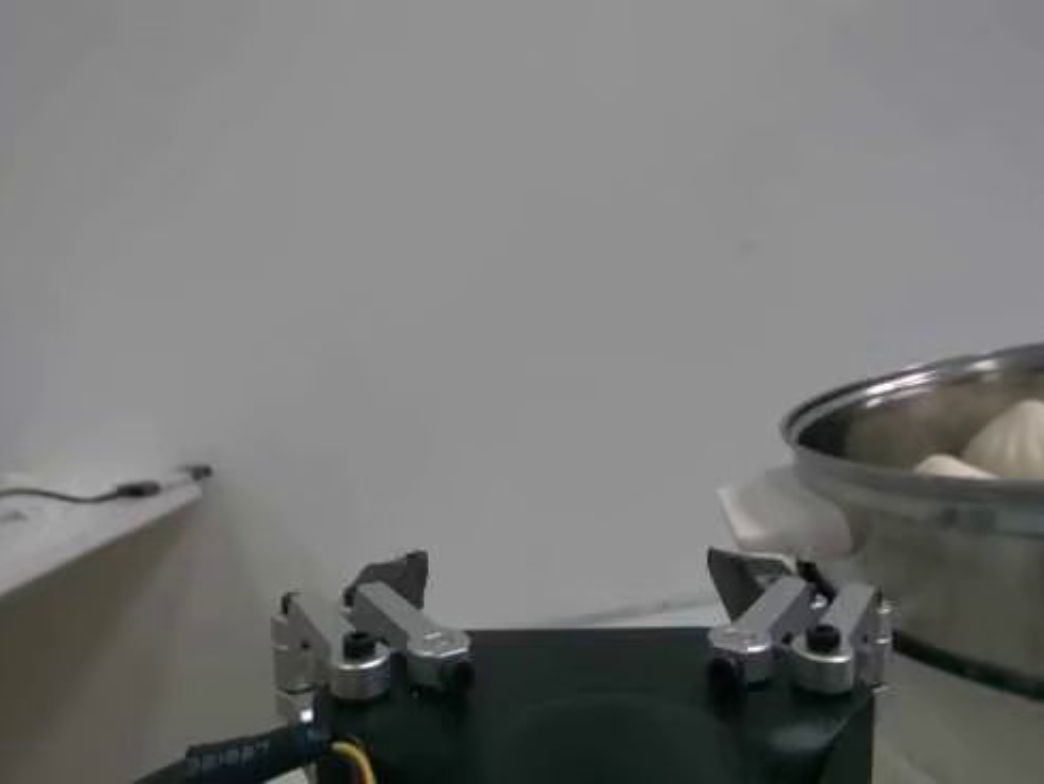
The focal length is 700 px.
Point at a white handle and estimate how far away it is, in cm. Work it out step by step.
Pixel: (785, 520)
Edge pixels: (735, 537), (832, 505)
Apparent size = sqrt((832 - 735)^2 + (537 - 505)^2) = 102 px
Real size: about 4.2 cm
Distance = focal length * real size / apparent size = 700 * 4.2 / 102 = 28.8 cm
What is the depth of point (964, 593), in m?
0.238
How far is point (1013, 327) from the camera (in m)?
0.614
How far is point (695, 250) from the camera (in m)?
0.628
